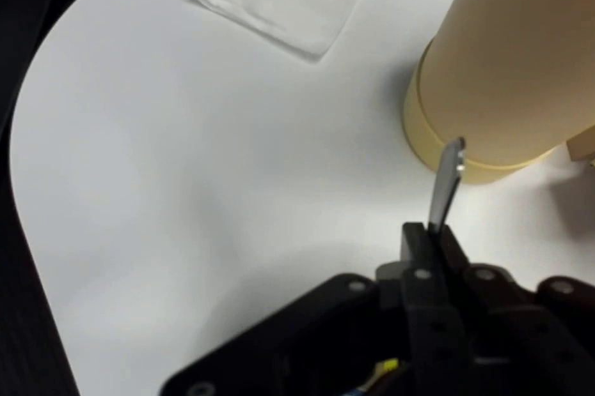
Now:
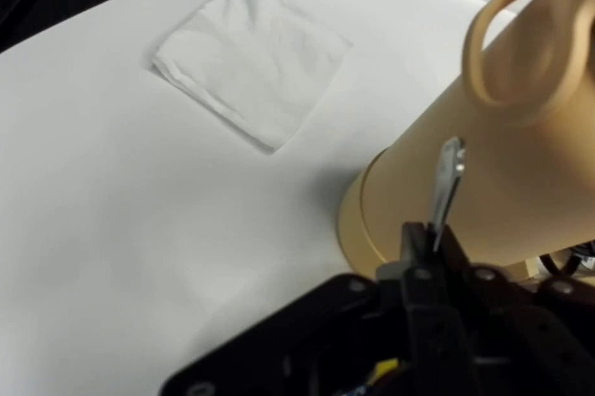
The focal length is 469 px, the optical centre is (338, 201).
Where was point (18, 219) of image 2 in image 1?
[109, 162]
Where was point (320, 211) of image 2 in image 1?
[375, 110]
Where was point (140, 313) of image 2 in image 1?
[224, 229]
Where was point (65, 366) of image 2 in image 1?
[173, 280]
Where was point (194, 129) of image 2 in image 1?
[240, 52]
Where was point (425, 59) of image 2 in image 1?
out of view
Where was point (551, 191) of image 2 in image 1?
[580, 32]
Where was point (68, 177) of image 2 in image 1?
[140, 118]
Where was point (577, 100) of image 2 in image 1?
out of view
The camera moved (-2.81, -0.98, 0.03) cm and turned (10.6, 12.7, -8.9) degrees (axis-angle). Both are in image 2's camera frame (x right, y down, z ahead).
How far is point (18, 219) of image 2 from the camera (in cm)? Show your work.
Match in image 1: (109, 162)
Lens distortion: small
Corrected for the turn = (109, 162) rotated by (-10.6, -12.7, 8.9) degrees = (-32, 201)
Shift in x = -32 - 18 = -50 px
Pixels from centre = -32 - 338 = -370 px
Depth = (focal length * move right - pixels from centre * move ahead) / shift = (469 * (-2.81) - (-370) * 0.03) / (-50) = (-1317.89 - (-11.1)) / (-50) = -1306.79 / (-50) = 26.1 cm
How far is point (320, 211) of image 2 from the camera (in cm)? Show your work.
Match in image 1: (375, 110)
Lens distortion: small
Corrected for the turn = (375, 110) rotated by (-10.6, -12.7, 8.9) degrees = (278, 196)
Shift in x = 278 - 320 = -42 px
Pixels from centre = 278 - 338 = -60 px
Depth = (focal length * move right - pixels from centre * move ahead) / shift = (469 * (-2.81) - (-60) * 0.03) / (-42) = (-1317.89 - (-1.8)) / (-42) = -1316.09 / (-42) = 31.3 cm
